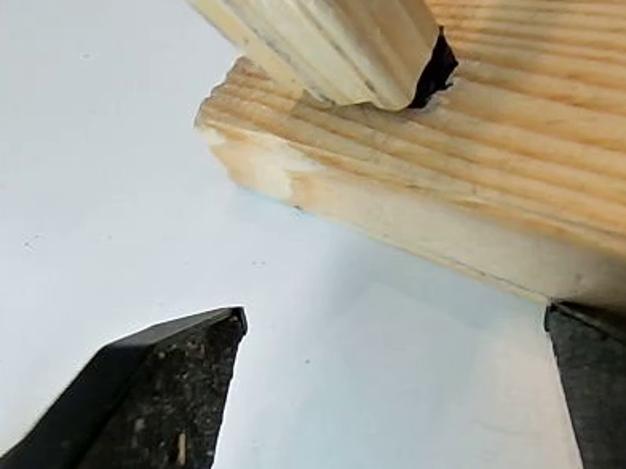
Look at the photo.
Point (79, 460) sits 5.5 centimeters from the camera.
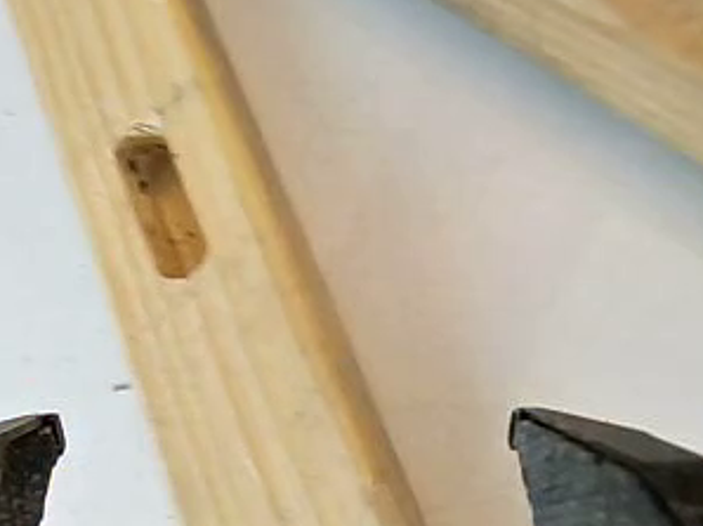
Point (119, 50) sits 15.3 centimeters from the camera.
